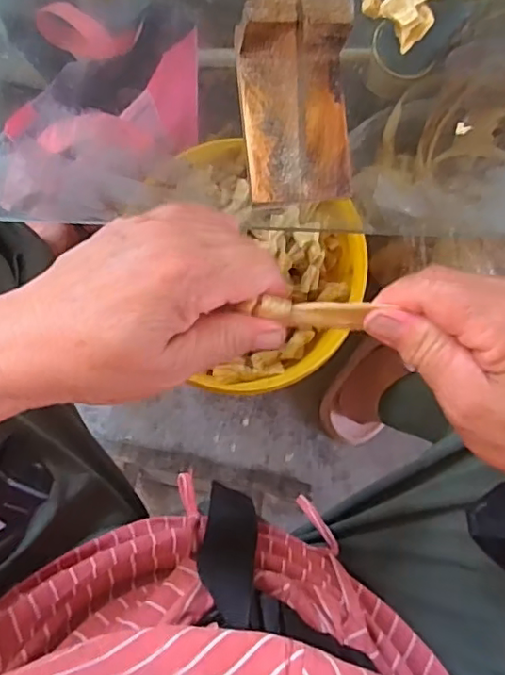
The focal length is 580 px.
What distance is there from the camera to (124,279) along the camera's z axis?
0.226 meters

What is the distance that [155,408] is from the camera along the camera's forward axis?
2.643ft

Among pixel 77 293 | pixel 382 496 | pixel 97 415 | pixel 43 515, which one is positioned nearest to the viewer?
pixel 77 293

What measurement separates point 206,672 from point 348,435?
1.837 ft

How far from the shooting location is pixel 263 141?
33.9cm

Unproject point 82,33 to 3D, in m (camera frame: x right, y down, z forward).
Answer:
(-0.167, -0.298, 0.544)

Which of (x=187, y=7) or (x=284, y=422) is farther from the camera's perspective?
(x=284, y=422)

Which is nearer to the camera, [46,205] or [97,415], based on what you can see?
[46,205]

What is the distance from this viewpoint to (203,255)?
0.768 feet

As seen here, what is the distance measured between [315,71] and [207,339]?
197 mm

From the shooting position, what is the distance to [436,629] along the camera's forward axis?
399 mm

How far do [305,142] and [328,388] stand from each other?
521 mm

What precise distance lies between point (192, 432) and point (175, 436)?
2.4cm

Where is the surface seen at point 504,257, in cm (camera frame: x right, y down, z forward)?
(28.4, -9.1, 65.6)

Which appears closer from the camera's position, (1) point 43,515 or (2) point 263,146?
(2) point 263,146

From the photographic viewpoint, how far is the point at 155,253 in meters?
0.227

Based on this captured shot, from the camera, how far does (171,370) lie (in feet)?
0.782

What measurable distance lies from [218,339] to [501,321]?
4.40 inches

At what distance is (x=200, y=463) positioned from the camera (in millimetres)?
805

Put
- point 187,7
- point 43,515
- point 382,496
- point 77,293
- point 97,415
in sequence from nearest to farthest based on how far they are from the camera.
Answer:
point 77,293, point 43,515, point 382,496, point 187,7, point 97,415

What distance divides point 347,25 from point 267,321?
0.184 m

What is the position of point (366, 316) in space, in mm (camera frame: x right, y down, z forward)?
(50, -10, 256)

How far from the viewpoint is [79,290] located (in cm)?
22.8
